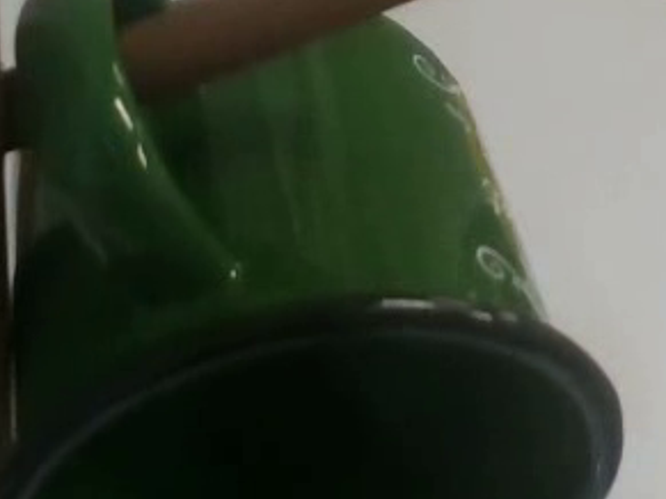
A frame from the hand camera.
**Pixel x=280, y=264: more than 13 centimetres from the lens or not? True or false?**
True.

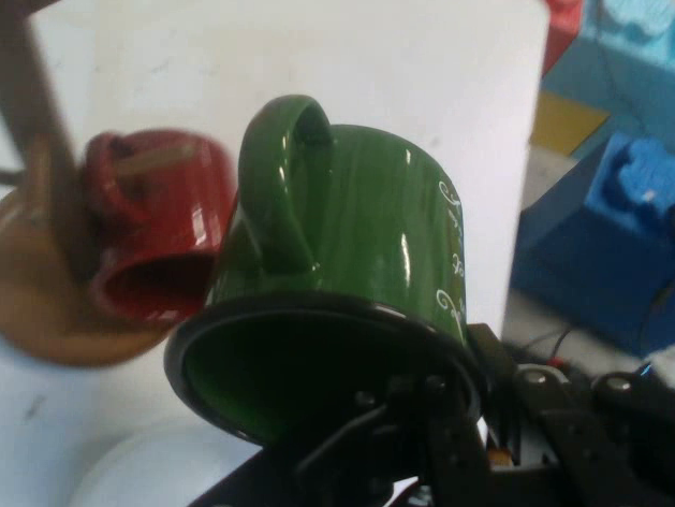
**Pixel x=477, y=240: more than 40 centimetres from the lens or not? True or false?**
True.

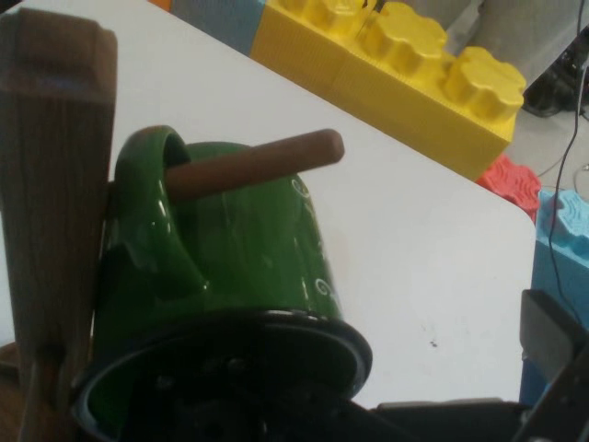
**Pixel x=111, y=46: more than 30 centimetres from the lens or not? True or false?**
False.

